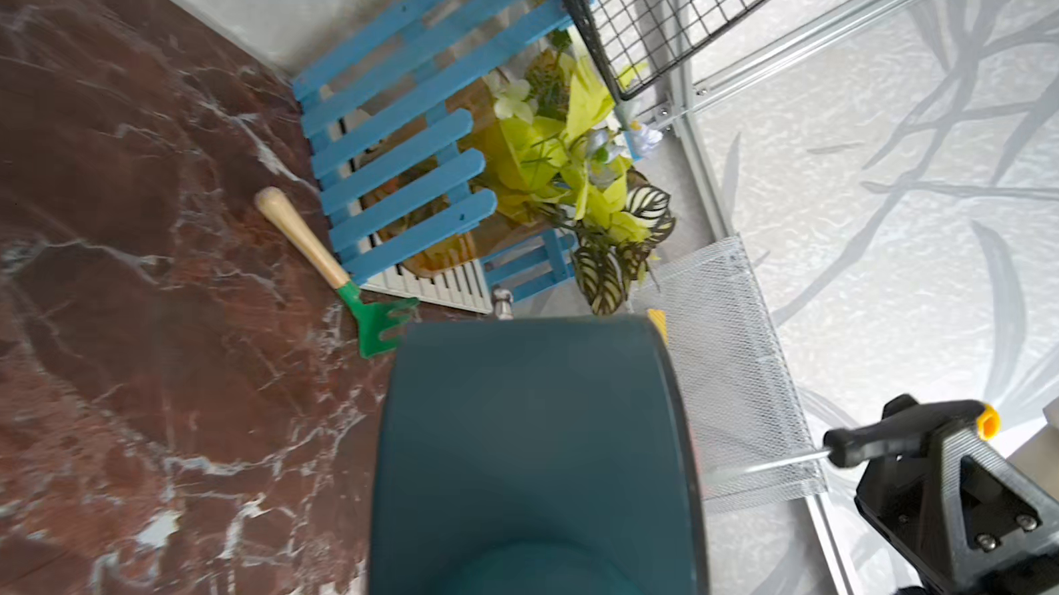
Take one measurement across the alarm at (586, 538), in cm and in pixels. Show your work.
True size ≈ 5.2 cm
Edge pixels: (370, 538), (704, 538)
Apparent size = 704 - 370 = 334 px
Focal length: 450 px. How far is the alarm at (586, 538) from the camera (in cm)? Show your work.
Depth = focal length * true size / apparent size = 450 * 5.2 / 334 = 7.0 cm
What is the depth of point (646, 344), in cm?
8.4
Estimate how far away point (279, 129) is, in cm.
41.4
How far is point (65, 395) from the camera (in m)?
0.22
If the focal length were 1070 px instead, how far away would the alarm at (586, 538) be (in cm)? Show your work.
Depth = focal length * true size / apparent size = 1070 * 5.2 / 334 = 16.7 cm
